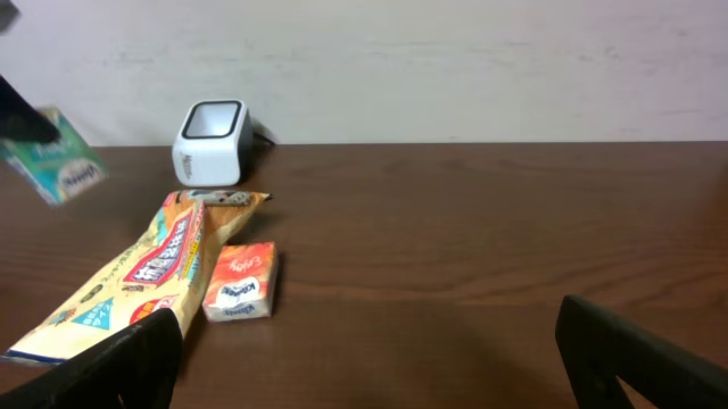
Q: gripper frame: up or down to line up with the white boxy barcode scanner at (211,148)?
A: down
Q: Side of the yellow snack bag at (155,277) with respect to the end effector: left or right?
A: left
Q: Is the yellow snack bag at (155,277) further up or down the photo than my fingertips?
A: up
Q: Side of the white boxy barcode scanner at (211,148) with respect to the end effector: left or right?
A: left
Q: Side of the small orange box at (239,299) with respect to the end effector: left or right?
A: left
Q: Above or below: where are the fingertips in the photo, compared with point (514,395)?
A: above
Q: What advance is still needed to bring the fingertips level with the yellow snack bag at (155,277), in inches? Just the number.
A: 6.9
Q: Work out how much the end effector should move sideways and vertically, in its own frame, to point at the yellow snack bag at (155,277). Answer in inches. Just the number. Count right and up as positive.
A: [-6.7, -4.3]
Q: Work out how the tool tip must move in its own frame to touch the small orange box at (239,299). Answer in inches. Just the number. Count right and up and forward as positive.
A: [-3.8, -4.6, 6.2]
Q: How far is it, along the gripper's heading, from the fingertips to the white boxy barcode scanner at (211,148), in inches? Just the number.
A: 15.2
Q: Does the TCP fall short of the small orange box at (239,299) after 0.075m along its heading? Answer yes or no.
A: yes
